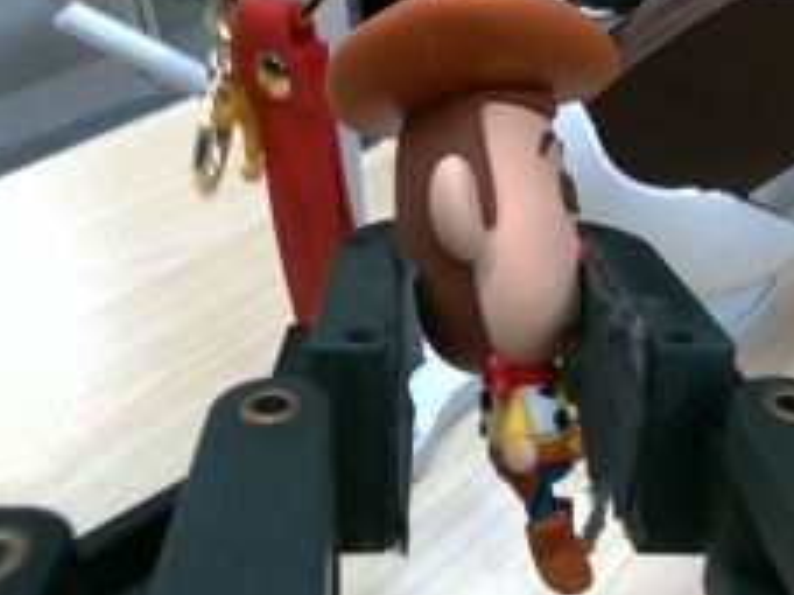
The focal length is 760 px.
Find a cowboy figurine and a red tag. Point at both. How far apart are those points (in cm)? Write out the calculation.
Cowboy figurine: at (456, 71), depth ≈ 9.4 cm
Red tag: at (316, 187), depth ≈ 18.6 cm
Offset across the image ≈ 3.2 cm
Depth offset = 18.6 − 9.4 = 9.2 cm
Distance = √(offset across the image² + depth offset²) = √(3.2² + 9.2²) = 9.7 cm
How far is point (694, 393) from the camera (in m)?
0.075
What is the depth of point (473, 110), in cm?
9.4
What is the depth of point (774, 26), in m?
0.239
